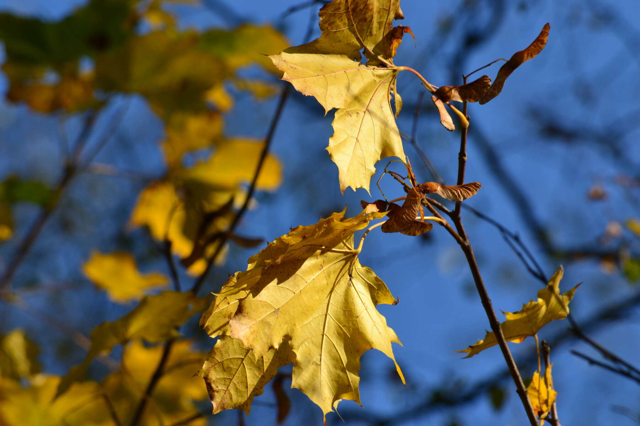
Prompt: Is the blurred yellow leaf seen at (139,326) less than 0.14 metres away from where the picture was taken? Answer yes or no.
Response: no

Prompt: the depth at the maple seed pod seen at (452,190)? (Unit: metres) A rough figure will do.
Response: 0.24 metres

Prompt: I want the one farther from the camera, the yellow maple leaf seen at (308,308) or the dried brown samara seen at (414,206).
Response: the yellow maple leaf

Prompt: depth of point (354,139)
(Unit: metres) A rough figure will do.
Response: 0.26 metres

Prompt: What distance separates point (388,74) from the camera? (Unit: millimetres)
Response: 279 millimetres

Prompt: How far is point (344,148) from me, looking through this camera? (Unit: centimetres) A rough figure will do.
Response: 26 centimetres

